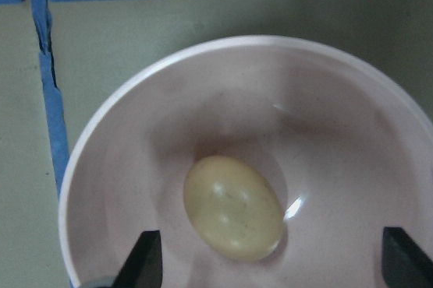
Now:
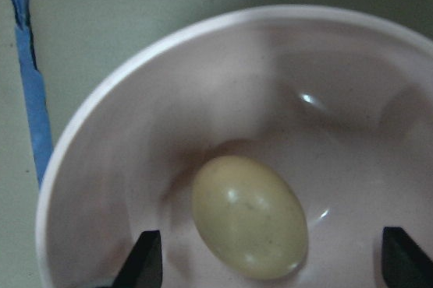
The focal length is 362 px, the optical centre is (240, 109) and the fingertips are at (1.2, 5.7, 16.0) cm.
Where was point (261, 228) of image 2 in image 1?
[244, 217]
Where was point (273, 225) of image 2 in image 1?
[254, 214]
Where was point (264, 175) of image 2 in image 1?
[244, 172]
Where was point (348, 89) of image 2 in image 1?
[316, 101]
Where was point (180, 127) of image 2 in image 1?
[175, 132]
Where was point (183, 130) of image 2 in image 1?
[178, 135]
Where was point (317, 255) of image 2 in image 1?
[294, 241]
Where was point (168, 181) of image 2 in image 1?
[165, 179]
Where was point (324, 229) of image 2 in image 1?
[299, 217]
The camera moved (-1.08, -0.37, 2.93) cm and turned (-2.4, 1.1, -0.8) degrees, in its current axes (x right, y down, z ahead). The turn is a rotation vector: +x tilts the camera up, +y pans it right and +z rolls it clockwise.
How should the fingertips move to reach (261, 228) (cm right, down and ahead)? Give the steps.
Same point in image 1: (244, 217)
Lens distortion: small
Corrected for the turn = (244, 217) rotated by (2.4, -1.1, 0.8) degrees = (236, 201)
Shift in y = 201 - 228 = -27 px
Pixels from centre = 201 - 109 = 92 px
Depth = (focal length × move down - pixels from centre × move ahead) / shift = (362 × (-0.37) - 92 × 2.93) / (-27) = (-133.94 - 269.56) / (-27) = -403.5 / (-27) = 14.9 cm
Right of the camera = (x - centre x) × depth / focal length = (261 - 240) × 14.9 / 362 = 0.9 cm
Down from the camera = (y - centre y) × depth / focal length = (228 - 109) × 14.9 / 362 = 4.9 cm
Offset = (right, down, depth) - fingertips = (0.9, 4.9, 14.9) - (1.2, 5.7, 16.0) = (-0.3, -0.8, -1.1) cm
If I closed now, would that point be between the fingertips? yes
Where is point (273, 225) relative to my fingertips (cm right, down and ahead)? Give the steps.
Same point in image 1: (254, 214)
Lens distortion: small
Corrected for the turn = (254, 214) rotated by (2.4, -1.1, 0.8) degrees = (246, 198)
Shift in x = 246 - 273 = -27 px
Pixels from centre = 246 - 240 = 6 px
Depth = (focal length × move right - pixels from centre × move ahead) / shift = (362 × (-1.08) - 6 × 2.93) / (-27) = (-390.96 - 17.58) / (-27) = -408.54 / (-27) = 15.1 cm
Right of the camera = (x - centre x) × depth / focal length = (273 - 240) × 15.1 / 362 = 1.4 cm
Down from the camera = (y - centre y) × depth / focal length = (225 - 109) × 15.1 / 362 = 4.8 cm
Offset = (right, down, depth) - fingertips = (1.4, 4.8, 15.1) - (1.2, 5.7, 16.0) = (0.2, -0.9, -0.9) cm
If I closed now, would that point be between the fingertips? yes
